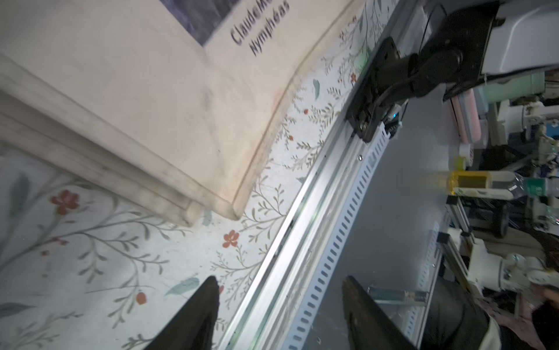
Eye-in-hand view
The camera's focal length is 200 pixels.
With respect to the gripper tips, the lateral displacement of the bag seen at (136, 90) is 9 centimetres to the left.
Aligning the fingers with the bag seen at (136, 90), as seen in the wrist camera, takes a vertical move of 8 centimetres up.
